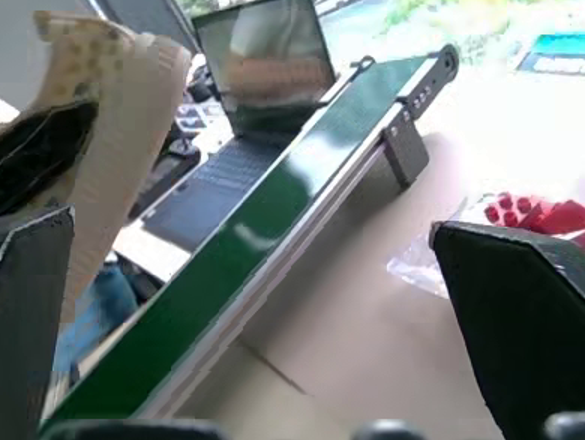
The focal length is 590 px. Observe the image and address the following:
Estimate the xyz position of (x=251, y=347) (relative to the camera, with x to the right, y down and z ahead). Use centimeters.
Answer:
(-3.3, 10.2, 47.9)

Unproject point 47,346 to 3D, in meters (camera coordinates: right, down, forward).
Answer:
(-0.035, 0.018, 0.082)

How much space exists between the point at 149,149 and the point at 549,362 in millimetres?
192

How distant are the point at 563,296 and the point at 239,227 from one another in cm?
36.6

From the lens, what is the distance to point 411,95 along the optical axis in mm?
447

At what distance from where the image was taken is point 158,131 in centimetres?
24.1

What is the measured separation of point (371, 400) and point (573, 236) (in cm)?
15.3

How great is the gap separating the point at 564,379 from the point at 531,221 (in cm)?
30.1

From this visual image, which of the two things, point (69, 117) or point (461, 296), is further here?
point (69, 117)

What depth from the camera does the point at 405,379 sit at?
15.20 inches

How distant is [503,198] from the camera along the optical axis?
37.4 centimetres

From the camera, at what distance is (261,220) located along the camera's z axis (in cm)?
42.4

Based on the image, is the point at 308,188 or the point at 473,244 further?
the point at 308,188

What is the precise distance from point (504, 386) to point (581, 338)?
0.018 metres

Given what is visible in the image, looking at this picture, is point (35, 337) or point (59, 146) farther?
point (59, 146)

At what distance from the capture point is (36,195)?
0.227m

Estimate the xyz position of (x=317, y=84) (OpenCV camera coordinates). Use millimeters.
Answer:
(25, -141, 627)

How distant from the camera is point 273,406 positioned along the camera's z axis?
0.428 meters

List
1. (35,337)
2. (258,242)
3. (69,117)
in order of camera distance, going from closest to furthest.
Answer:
(35,337)
(69,117)
(258,242)

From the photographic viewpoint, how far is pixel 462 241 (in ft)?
0.325

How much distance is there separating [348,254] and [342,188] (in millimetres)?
81

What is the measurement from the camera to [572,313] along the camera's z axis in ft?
0.240

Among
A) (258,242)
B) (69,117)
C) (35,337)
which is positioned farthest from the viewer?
(258,242)
